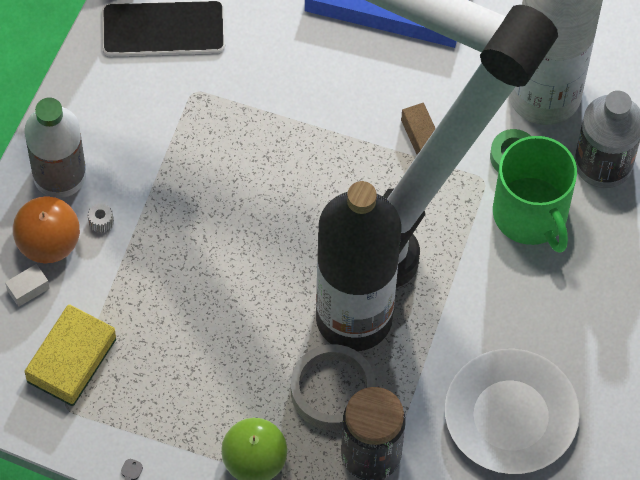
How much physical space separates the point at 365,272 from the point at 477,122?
10.69 inches

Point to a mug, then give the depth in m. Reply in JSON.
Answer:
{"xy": [535, 192], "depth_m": 3.036}

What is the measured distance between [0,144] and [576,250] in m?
1.141

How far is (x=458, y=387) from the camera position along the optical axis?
2917 mm

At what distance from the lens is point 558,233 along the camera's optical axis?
2.934 metres

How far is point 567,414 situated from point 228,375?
0.382 metres

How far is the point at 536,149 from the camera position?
298.0cm

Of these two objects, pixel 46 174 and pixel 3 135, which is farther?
pixel 3 135

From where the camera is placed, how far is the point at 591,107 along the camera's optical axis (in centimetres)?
296.6

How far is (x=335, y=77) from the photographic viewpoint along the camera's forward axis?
310.3cm

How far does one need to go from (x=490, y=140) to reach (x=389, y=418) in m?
0.439

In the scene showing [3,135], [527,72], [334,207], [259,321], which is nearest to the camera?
[527,72]

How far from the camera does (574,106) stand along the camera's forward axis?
10.061 ft

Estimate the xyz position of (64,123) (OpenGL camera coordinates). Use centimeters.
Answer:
(-28.6, 13.0, -291.8)

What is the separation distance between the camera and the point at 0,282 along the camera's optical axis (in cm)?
298.2

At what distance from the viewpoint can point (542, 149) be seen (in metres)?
2.978

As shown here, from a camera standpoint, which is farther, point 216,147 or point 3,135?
point 3,135

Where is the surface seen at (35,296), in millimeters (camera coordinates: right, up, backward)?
(-324, -64, -2973)
